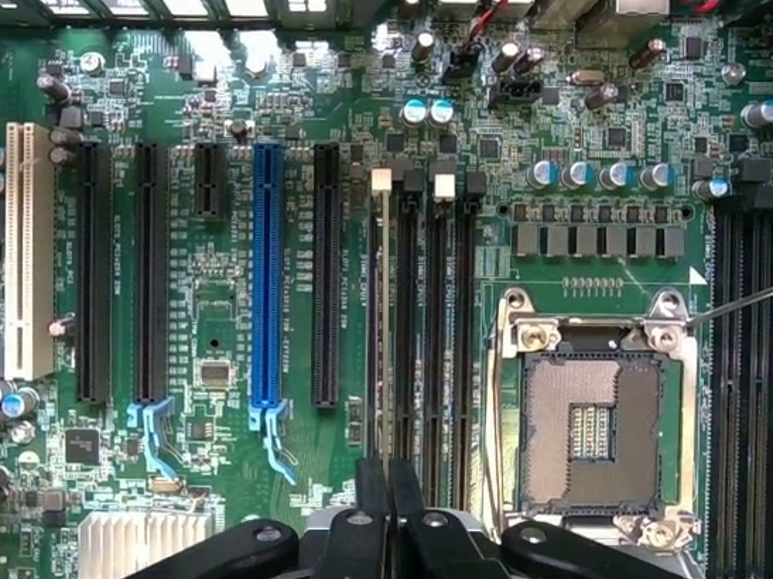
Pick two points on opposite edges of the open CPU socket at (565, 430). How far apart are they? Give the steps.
Real size ≈ 7.7 cm
Edges: (486, 430), (695, 430)
Size in pixels = 695 - 486 = 209 px
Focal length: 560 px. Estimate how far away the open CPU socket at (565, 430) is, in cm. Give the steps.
Distance from the camera = focal length * real size / size in pixels = 560 * 7.7 / 209 = 20.6 cm
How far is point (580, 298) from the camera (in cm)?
20.1
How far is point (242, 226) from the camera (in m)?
0.200
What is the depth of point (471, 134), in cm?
20.0
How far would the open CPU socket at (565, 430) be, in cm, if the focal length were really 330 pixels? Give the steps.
Distance from the camera = focal length * real size / size in pixels = 330 * 7.7 / 209 = 12.2 cm
